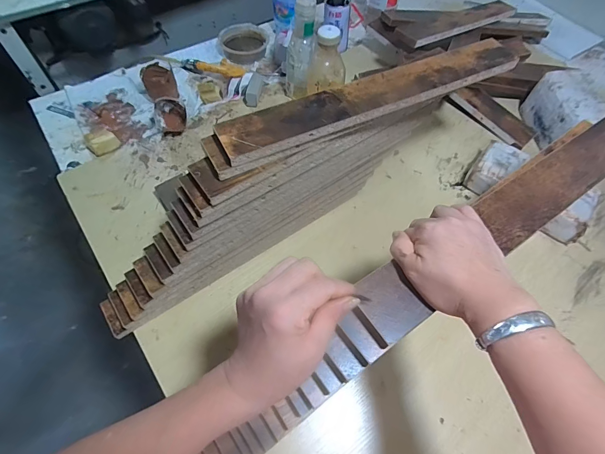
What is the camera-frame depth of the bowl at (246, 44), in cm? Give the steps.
Edges: (217, 43), (268, 43)
Physical span parallel to the image plane ≈ 13.5 cm
Span in pixels = 268 - 217 = 51 px
Focal length ≈ 340 px
Distance from the camera = focal length × physical span / span in pixels = 340 × 13.5 / 51 = 90.0 cm
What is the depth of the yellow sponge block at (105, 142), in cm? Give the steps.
Edges: (87, 148), (116, 136)
Physical span parallel to the image plane ≈ 6.3 cm
Span in pixels = √((116 - 87)² + (148 - 136)²) = 31 px
Distance from the camera = focal length × physical span / span in pixels = 340 × 6.3 / 31 = 69.1 cm
